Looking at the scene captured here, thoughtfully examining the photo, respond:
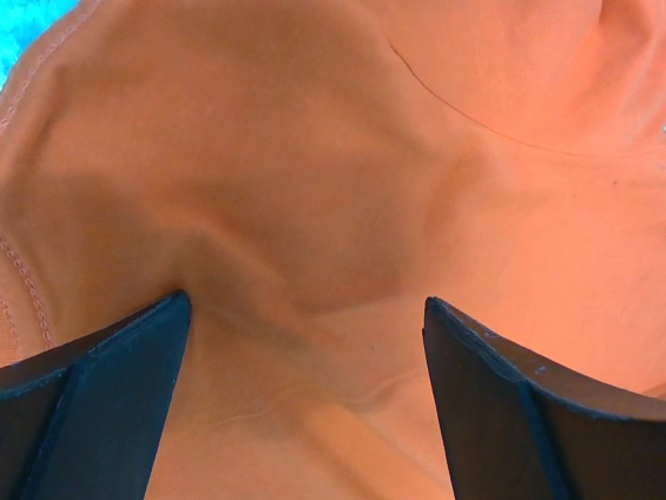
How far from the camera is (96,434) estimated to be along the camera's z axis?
0.296 ft

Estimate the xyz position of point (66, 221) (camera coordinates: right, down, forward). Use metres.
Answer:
(-0.075, -0.008, 0.128)

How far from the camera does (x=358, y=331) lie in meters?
0.183

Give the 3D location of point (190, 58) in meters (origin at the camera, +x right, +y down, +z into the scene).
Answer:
(-0.041, -0.055, 0.130)

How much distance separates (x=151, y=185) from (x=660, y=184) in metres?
0.237

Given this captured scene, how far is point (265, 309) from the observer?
0.535 feet

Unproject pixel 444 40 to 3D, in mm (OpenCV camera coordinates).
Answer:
(39, -73, 160)

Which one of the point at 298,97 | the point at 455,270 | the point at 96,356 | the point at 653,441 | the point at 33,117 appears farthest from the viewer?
the point at 455,270

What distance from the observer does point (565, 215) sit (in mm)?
209

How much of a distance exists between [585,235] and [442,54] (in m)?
0.116

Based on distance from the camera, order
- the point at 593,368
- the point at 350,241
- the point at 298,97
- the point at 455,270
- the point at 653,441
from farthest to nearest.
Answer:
the point at 593,368
the point at 455,270
the point at 350,241
the point at 298,97
the point at 653,441

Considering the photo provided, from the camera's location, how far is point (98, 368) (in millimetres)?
91

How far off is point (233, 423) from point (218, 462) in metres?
0.018

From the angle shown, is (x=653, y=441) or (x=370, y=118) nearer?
(x=653, y=441)

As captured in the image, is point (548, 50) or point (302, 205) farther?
point (548, 50)

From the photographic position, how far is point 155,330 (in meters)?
0.121

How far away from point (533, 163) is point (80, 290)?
175 mm

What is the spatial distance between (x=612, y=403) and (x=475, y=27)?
0.140m

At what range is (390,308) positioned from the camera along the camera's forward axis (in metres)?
0.186

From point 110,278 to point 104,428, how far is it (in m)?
0.056

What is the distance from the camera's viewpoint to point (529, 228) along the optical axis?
203 millimetres

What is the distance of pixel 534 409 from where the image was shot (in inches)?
2.85

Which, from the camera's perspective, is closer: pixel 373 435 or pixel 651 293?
pixel 373 435
